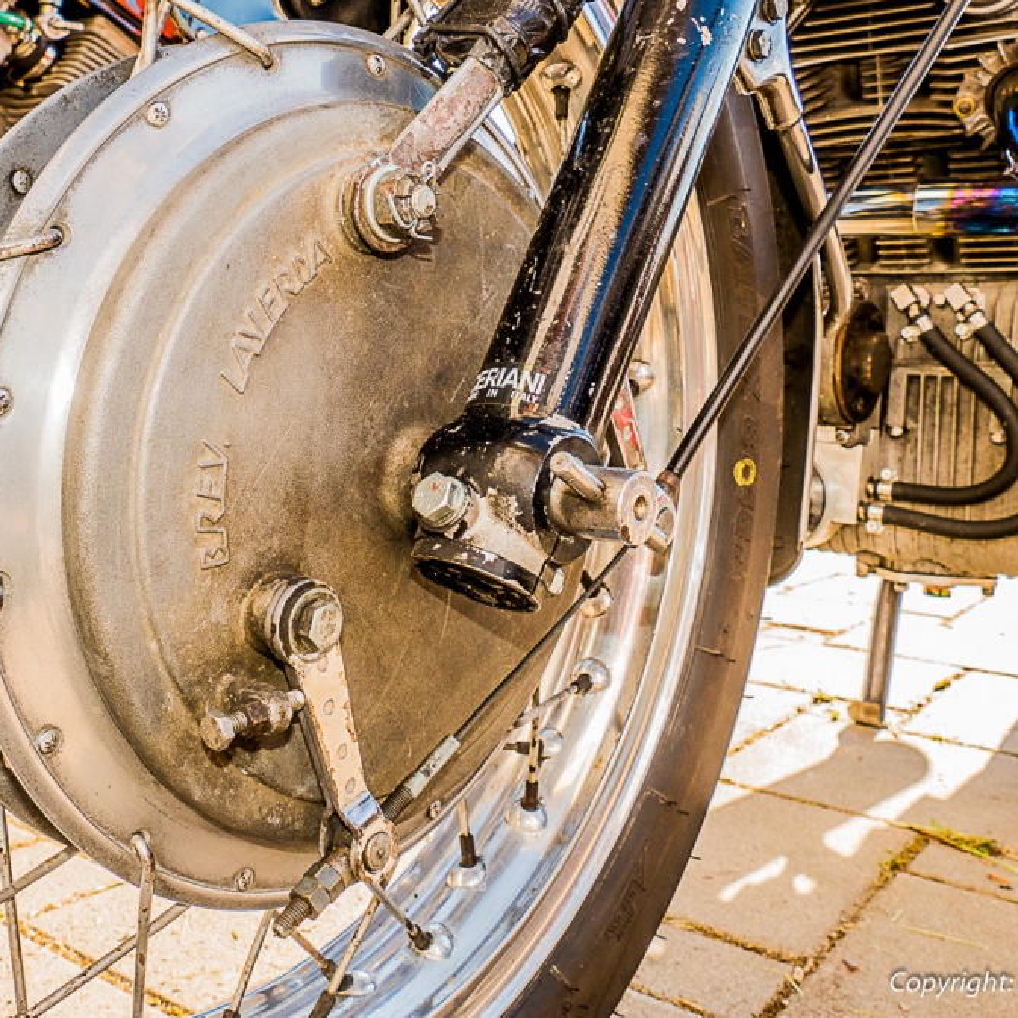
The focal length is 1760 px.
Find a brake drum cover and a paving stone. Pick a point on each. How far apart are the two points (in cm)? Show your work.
Brake drum cover: pixel (215, 450), depth ≈ 50.9 cm
Paving stone: pixel (939, 786), depth ≈ 101.9 cm
Difference in the image plane ≈ 41.8 cm
Depth difference = 101.9 - 50.9 = 51.0 cm
Straight-line distance = sqrt(difference in the image plane^2 + depth difference^2) = sqrt(41.8^2 + 51.0^2) = 65.9 cm
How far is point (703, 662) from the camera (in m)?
0.65
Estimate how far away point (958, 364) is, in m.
0.87
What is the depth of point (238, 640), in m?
0.52
